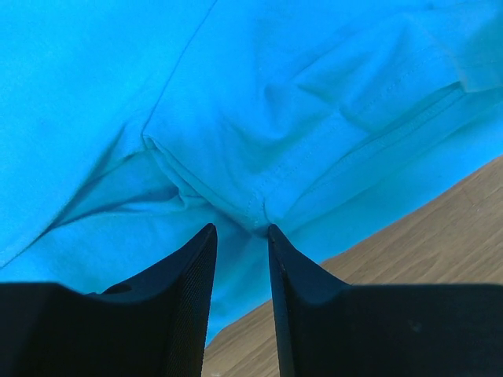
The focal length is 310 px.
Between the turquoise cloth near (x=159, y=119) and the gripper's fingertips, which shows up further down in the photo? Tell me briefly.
In the photo, the gripper's fingertips appear further down.
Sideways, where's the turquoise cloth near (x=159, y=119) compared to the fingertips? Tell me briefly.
My estimate is 3.2 cm left.
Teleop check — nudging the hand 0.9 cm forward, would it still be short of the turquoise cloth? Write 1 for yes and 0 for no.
1
